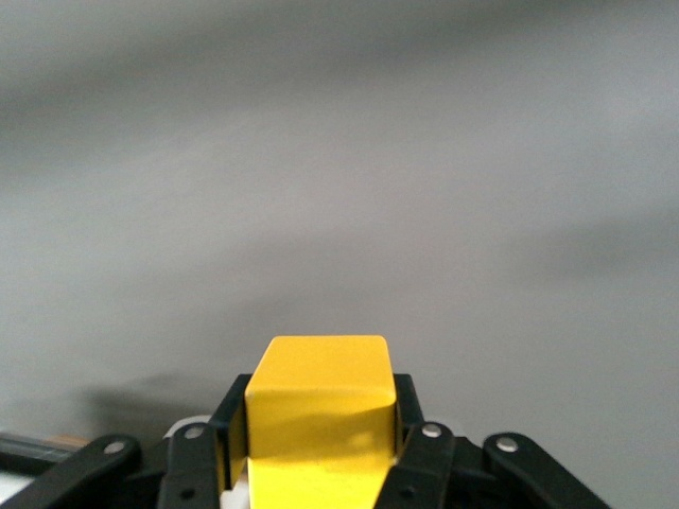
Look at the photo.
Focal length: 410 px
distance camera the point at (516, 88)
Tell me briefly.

Estimated at 38.0 centimetres.

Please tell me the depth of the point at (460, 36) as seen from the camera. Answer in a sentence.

The point at (460, 36) sits about 37.4 centimetres away.

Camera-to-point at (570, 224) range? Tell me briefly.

41.0 centimetres.

